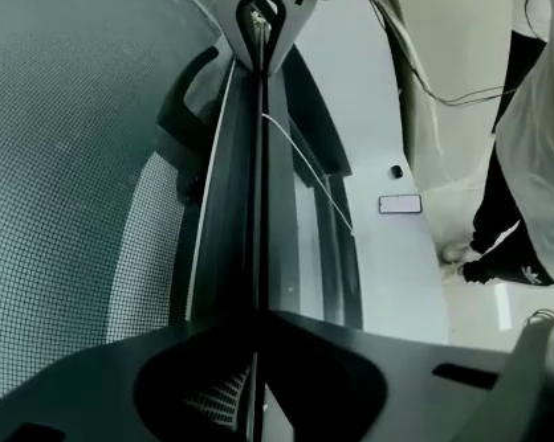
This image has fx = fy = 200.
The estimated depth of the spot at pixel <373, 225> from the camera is eighty-two centimetres.
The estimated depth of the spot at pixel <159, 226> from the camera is fourteen centimetres.
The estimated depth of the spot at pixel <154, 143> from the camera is fifteen centimetres.
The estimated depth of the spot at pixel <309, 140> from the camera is seventy-five centimetres.
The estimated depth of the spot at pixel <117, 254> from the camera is eleven centimetres.
